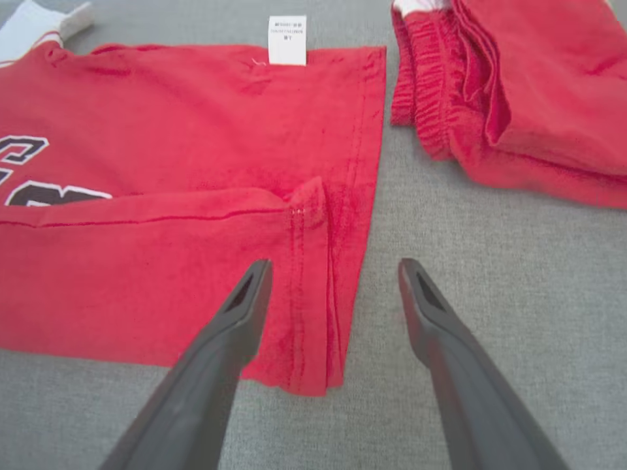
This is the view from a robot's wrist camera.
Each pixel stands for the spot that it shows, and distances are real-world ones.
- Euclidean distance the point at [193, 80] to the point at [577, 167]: 226 millimetres
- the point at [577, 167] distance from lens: 139 millimetres
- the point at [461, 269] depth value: 152 millimetres
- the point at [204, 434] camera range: 63 millimetres
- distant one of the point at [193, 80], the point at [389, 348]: the point at [193, 80]
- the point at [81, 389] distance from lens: 158 millimetres
